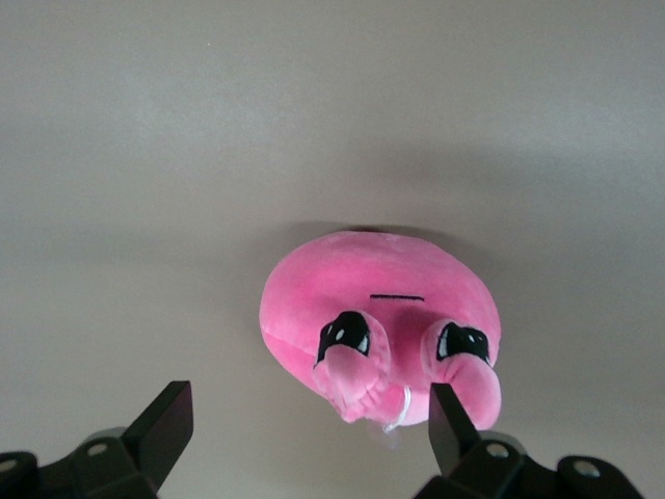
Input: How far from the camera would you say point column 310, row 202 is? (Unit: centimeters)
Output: around 37.0 centimeters
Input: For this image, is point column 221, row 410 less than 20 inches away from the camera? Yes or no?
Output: yes
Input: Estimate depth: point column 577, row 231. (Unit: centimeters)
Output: around 36.9 centimeters
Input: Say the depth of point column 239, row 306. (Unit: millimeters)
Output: around 401 millimeters
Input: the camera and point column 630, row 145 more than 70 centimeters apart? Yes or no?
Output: no
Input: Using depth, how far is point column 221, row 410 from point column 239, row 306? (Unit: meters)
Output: around 0.126 meters
